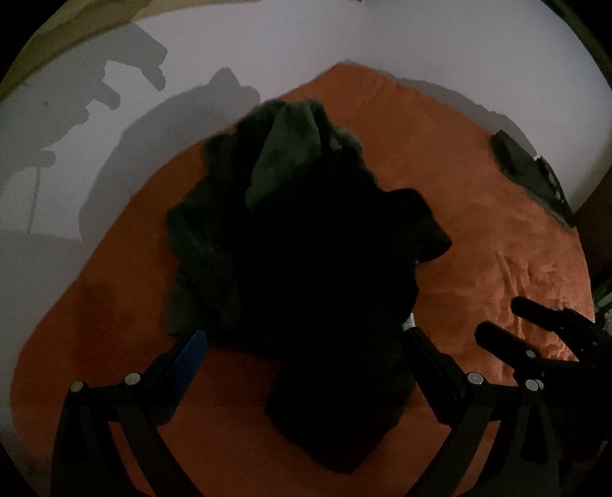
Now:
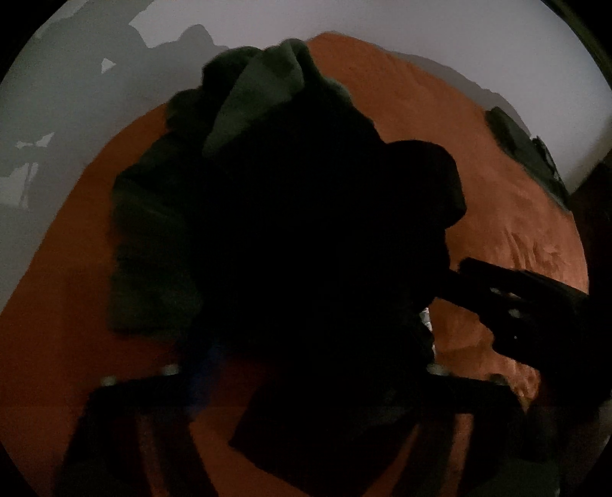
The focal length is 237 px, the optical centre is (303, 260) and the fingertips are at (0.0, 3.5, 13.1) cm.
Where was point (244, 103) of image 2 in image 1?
[274, 161]
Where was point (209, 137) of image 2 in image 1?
[248, 190]
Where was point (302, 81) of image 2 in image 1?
[319, 140]
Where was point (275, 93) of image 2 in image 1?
[297, 152]
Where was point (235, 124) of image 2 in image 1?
[268, 180]
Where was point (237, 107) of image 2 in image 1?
[268, 164]
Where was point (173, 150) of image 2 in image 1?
[215, 193]
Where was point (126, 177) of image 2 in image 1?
[176, 213]
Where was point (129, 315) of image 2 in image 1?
[182, 323]
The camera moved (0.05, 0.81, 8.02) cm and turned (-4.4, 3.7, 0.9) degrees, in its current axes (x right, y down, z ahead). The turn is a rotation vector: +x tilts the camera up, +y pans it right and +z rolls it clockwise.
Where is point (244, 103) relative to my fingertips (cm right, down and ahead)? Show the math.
In image 1: (274, 161)
Lens distortion: too large to triangulate
Estimated depth ≈ 19.2 cm
Right of the camera ≈ -5.9 cm
Down from the camera ≈ -15.6 cm
Offset = (right, down, depth) − fingertips = (-5.9, -15.6, 19.2) − (0.0, 3.5, 13.1) = (-5.9, -19.1, 6.1) cm
Would the fingertips close on that exact spot? no
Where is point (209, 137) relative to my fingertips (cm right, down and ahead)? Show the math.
In image 1: (248, 190)
Lens distortion: too large to triangulate
Estimated depth ≈ 19.2 cm
Right of the camera ≈ -9.0 cm
Down from the camera ≈ -11.8 cm
Offset = (right, down, depth) − fingertips = (-9.0, -11.8, 19.2) − (0.0, 3.5, 13.1) = (-9.0, -15.3, 6.1) cm
Would the fingertips close on that exact spot? no
